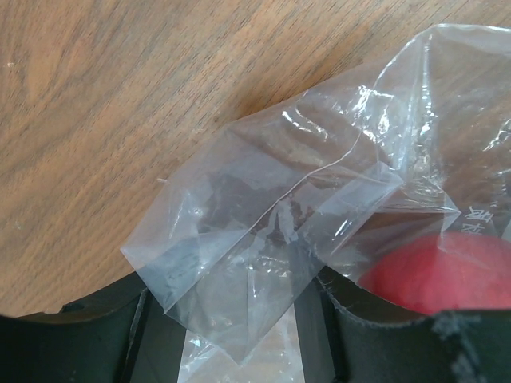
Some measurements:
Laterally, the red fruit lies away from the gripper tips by 7.7 centimeters to the right.
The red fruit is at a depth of 11.2 centimeters.
